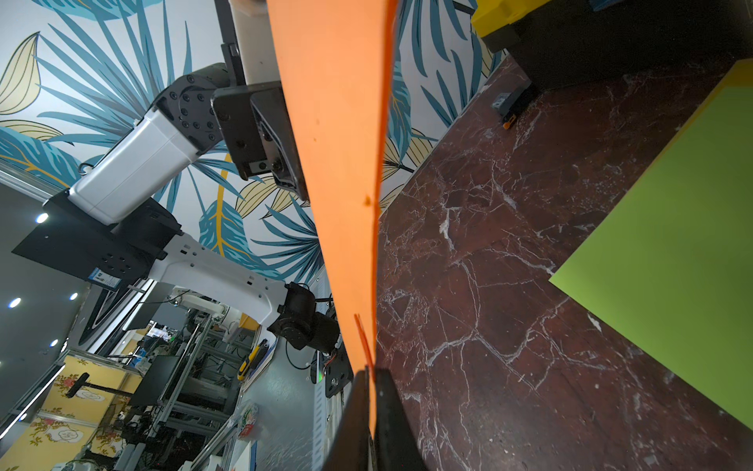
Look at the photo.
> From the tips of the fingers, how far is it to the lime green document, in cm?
25.9
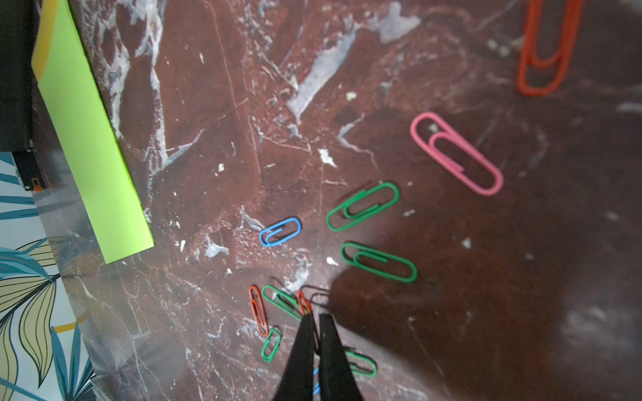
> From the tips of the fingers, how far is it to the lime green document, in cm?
31.1
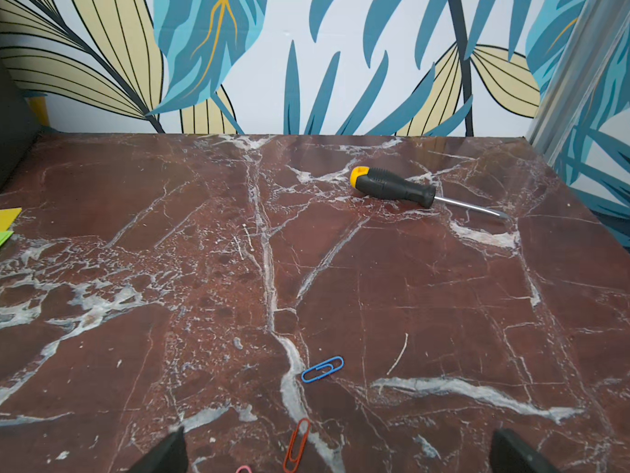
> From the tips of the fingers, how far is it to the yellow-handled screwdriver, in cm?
25.7
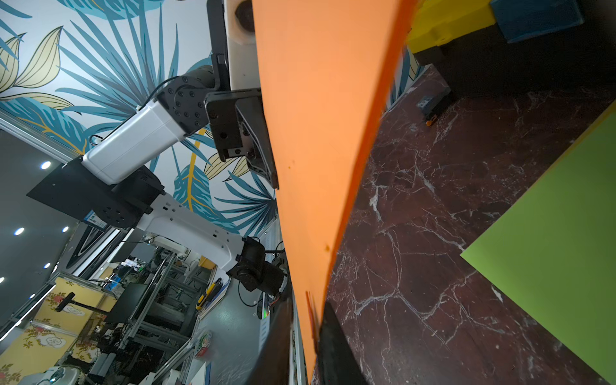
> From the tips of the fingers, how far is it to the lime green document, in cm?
27.6
